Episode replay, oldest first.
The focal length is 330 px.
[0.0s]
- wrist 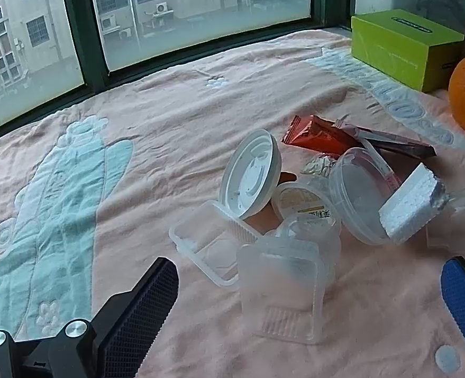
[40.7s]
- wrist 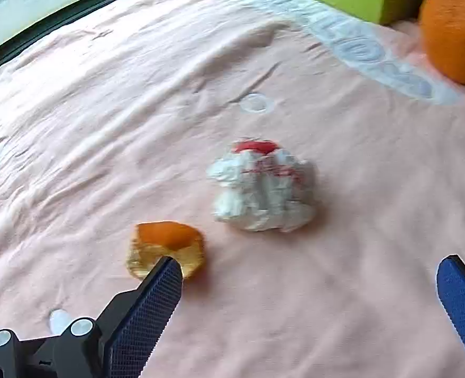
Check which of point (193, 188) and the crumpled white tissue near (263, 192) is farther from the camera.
Point (193, 188).

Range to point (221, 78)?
0.30 m.

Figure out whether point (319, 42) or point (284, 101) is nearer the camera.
Point (284, 101).

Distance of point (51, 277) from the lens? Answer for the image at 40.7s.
0.20 m.

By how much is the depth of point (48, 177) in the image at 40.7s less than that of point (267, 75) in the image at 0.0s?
0.32 m.

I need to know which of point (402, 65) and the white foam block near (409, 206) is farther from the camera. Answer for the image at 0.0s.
Point (402, 65).

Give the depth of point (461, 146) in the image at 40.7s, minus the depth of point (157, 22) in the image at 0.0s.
-0.43 m.

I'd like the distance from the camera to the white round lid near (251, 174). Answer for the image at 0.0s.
0.34 m.

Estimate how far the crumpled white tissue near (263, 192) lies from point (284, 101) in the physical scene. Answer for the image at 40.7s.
0.13 m.

